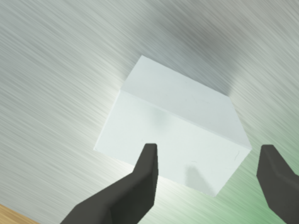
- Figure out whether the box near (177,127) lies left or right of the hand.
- Left
